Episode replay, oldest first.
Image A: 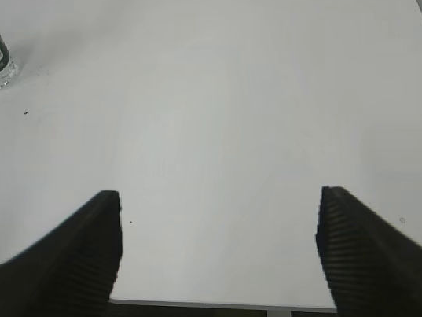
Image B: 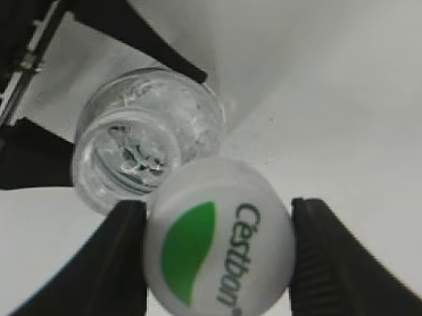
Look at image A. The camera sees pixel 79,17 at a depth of 51.9 cm.
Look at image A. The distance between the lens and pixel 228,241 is 35.6 cm.
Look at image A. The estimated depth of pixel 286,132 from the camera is 43.0 cm.
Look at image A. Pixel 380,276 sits 8.2 cm from the camera.
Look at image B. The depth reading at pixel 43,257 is 33.2 cm.
